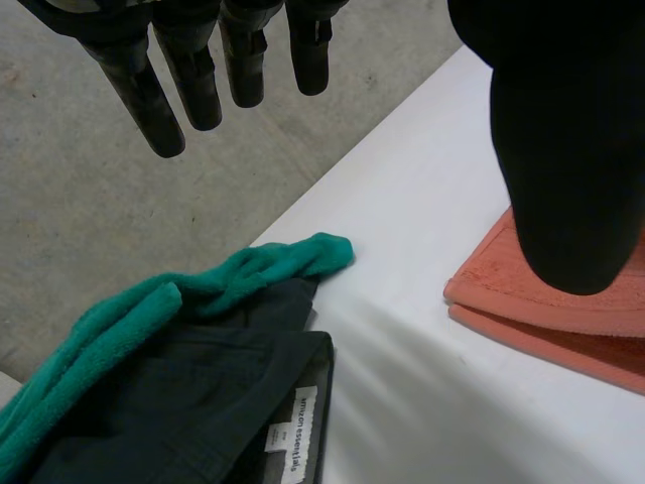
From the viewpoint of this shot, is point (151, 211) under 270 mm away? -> No.
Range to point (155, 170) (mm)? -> 632 mm.
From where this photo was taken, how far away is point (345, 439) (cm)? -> 25.6 cm.
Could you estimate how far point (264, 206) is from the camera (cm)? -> 71.4 cm.
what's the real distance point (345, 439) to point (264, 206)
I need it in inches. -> 20.2 in.
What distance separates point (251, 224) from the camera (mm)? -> 710 mm.
